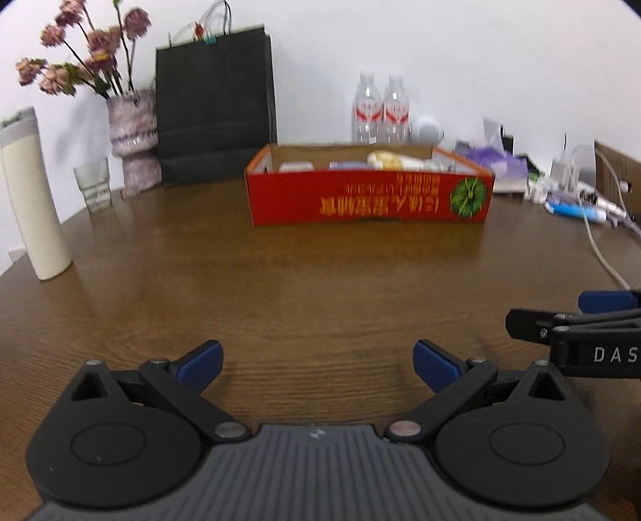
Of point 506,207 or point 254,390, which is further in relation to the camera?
point 506,207

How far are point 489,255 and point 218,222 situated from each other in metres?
0.35

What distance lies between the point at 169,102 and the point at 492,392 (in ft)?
2.24

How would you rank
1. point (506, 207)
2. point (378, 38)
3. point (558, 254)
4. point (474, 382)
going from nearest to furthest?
point (474, 382), point (558, 254), point (506, 207), point (378, 38)

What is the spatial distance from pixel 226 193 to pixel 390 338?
0.42 metres

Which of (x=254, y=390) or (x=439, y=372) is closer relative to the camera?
(x=439, y=372)

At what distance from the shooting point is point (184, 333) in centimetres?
20.9

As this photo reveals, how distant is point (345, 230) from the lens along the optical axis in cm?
35.4

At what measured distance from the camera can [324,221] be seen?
1.214 feet

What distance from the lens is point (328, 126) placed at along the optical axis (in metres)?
0.65

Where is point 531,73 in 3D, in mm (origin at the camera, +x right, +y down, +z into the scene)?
(595, -549, 540)

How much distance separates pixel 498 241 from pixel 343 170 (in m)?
0.21

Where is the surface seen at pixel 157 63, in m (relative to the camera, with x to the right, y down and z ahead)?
(-0.343, -0.435, 0.452)

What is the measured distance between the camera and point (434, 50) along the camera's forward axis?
0.54m

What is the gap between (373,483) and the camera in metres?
0.04

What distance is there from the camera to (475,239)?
1.091 ft

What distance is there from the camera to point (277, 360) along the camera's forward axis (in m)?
0.19

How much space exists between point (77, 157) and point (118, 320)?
2.562ft

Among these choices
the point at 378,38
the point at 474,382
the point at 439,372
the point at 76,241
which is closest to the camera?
the point at 474,382

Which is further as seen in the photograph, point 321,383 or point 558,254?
point 558,254

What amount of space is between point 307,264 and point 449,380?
0.20 m

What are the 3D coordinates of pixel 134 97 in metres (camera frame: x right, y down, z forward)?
(-0.401, -0.370, 0.475)

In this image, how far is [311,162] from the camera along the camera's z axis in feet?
1.77
